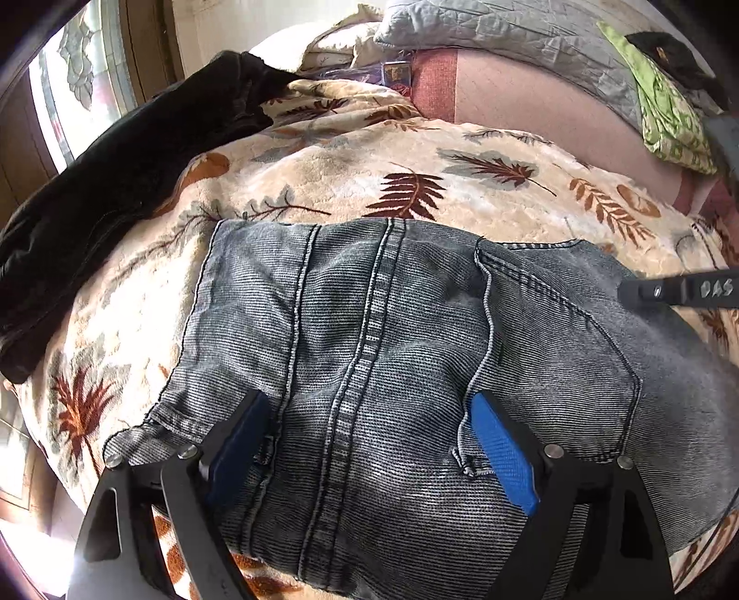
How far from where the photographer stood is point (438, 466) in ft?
0.293

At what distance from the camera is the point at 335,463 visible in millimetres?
91

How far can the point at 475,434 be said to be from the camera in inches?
3.77

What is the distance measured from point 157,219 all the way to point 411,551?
363 millimetres

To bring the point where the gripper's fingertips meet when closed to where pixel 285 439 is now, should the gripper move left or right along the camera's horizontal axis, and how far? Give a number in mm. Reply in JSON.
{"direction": "left", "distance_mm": 31}

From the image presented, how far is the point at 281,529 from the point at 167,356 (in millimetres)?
119

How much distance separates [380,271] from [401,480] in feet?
0.281

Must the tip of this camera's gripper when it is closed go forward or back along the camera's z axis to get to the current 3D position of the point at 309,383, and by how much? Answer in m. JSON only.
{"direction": "back", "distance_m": 0.025}

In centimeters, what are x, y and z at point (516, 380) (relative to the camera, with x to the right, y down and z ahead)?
(6.6, 2.8, 11.2)

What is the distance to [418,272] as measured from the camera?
124 millimetres

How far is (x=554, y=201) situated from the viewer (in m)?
0.254

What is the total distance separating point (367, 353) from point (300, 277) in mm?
47

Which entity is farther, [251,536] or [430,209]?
[430,209]

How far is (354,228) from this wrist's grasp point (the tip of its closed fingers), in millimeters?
81

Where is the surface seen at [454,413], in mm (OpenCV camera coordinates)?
(32, 36, 99)

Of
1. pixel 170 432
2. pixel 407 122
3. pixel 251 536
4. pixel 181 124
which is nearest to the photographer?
pixel 251 536

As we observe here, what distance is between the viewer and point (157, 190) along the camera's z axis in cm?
25.3

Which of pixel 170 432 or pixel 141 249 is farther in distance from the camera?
pixel 141 249

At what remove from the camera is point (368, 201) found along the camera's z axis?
23.6cm

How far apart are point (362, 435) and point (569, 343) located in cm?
12.1

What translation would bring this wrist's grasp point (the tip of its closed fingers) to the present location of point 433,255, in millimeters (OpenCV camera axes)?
(32, -65, 2)

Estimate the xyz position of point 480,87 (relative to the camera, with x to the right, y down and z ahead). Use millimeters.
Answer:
(221, -455, 388)

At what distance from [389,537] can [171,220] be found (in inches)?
12.57

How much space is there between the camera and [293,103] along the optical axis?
0.445 metres

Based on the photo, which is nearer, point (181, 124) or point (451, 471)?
point (451, 471)

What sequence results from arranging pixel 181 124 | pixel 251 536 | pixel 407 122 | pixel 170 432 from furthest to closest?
pixel 407 122, pixel 181 124, pixel 170 432, pixel 251 536

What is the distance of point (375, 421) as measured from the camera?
96mm
